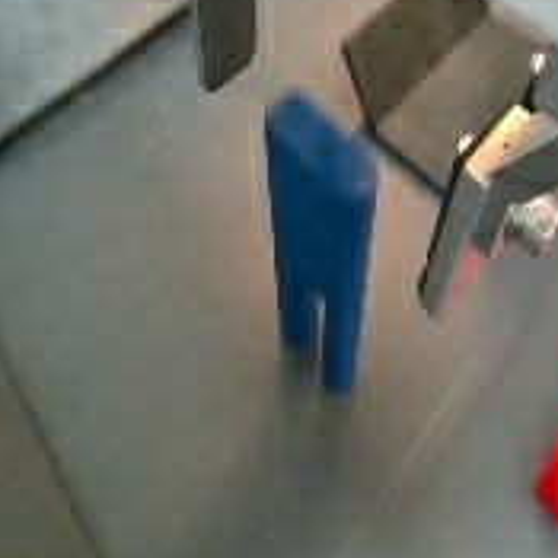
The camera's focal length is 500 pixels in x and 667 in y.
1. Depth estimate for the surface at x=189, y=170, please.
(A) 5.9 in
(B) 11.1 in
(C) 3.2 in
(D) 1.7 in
(B)
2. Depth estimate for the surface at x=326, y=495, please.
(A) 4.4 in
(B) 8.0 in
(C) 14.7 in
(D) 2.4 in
(B)
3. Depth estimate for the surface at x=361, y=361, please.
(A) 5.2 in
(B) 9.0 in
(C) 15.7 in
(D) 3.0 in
(B)
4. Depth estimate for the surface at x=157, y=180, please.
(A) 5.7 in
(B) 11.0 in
(B)
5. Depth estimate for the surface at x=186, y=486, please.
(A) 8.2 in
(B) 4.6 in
(A)
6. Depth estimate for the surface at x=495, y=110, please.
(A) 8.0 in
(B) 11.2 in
(B)
